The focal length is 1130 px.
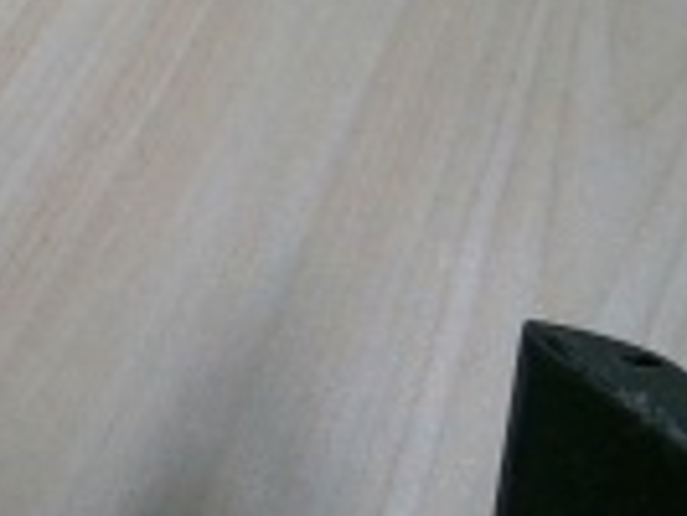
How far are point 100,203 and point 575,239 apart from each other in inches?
2.68

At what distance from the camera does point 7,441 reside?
4.76 inches

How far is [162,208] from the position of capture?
14.1cm

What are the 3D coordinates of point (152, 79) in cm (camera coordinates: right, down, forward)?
(-2.5, -2.3, 14.7)

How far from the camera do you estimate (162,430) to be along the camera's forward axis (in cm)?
13.0

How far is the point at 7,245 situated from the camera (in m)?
0.130

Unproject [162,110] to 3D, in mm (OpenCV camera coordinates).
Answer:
(-24, -19, 146)

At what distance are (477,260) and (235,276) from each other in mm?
35

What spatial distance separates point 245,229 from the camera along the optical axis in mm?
145

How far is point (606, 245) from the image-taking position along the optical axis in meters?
0.170

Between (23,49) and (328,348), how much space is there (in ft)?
0.179

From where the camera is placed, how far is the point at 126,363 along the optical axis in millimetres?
131

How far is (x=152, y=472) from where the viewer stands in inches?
5.01

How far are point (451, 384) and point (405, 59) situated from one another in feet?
0.157

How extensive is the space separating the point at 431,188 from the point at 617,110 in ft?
0.119

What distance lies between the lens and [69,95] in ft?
0.463

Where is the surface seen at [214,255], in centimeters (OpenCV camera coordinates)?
(-1.7, 0.0, 14.2)
